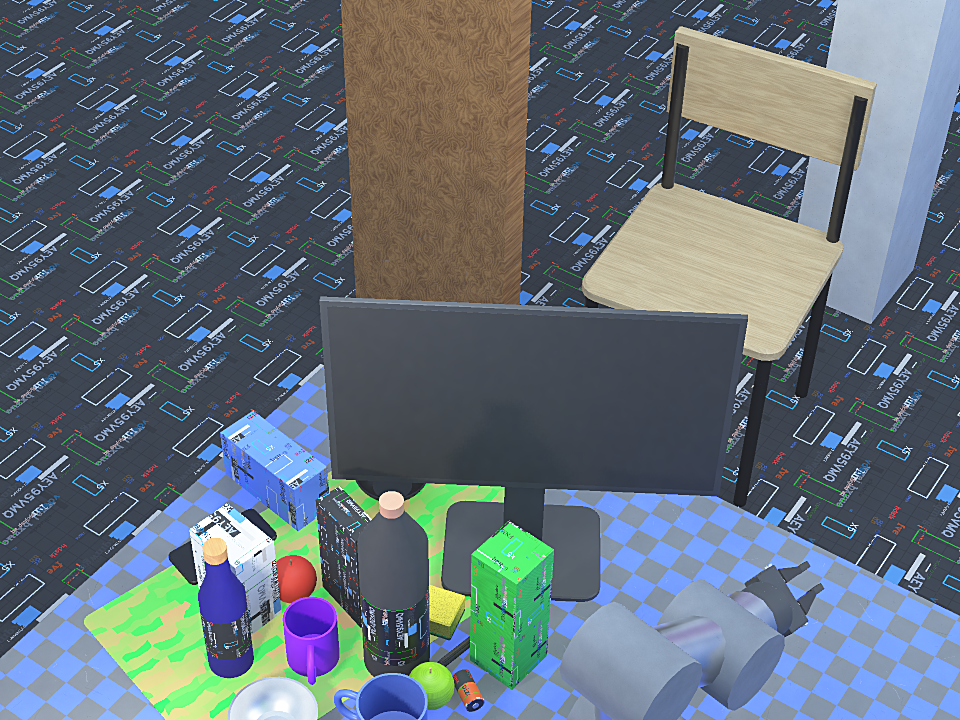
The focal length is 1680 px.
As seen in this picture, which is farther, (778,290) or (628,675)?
(778,290)

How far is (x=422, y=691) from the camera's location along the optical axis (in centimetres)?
209.5

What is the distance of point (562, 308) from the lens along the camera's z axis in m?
2.046

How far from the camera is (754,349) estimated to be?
3.301m

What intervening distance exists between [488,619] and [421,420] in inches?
10.66

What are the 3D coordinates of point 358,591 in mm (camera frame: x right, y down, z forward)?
(-160, 305, 2211)

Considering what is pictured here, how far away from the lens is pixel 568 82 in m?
4.768

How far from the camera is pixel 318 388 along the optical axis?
2.601m

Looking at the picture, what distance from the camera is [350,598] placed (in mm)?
2247

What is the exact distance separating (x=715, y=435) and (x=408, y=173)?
1491mm

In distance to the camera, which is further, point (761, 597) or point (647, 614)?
point (647, 614)

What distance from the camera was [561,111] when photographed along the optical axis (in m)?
4.664

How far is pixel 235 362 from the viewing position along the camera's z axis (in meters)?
3.915

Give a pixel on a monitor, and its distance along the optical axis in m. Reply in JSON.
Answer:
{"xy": [529, 412], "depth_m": 2.167}

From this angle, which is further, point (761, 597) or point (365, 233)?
point (365, 233)

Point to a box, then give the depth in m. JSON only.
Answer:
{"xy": [274, 469], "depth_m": 2.354}

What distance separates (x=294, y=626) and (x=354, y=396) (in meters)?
0.323

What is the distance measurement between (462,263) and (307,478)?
1.306 m

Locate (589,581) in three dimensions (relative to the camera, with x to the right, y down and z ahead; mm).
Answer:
(151, 306, 2317)
